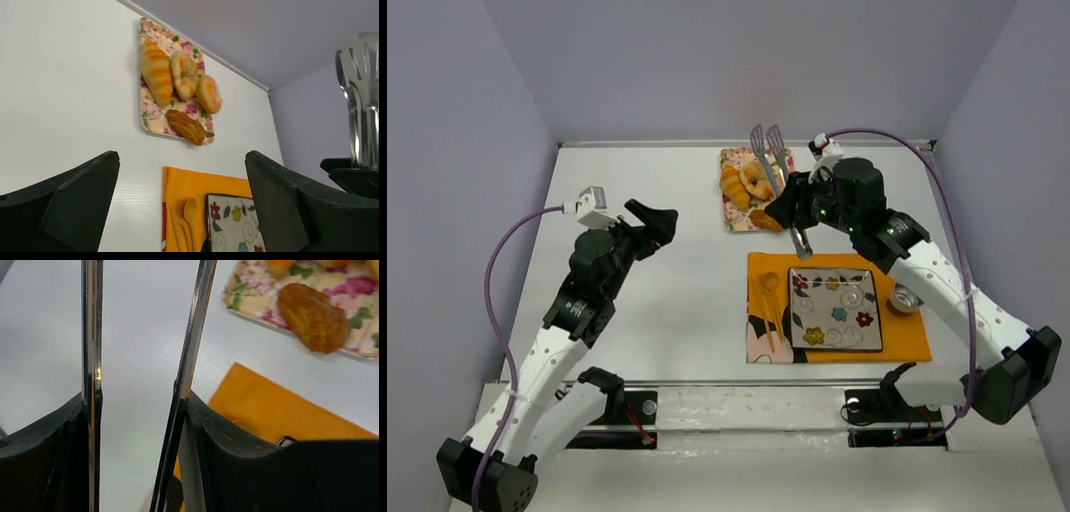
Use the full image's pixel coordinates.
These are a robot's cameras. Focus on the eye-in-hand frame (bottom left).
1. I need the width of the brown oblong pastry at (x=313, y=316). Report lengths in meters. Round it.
The brown oblong pastry at (x=313, y=316) is approximately 0.06m in width.
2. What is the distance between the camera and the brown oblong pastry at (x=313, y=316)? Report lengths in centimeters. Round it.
The distance from the camera to the brown oblong pastry at (x=313, y=316) is 34cm.
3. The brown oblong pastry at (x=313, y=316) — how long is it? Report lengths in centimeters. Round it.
A ruler laid along the brown oblong pastry at (x=313, y=316) would read about 10cm.
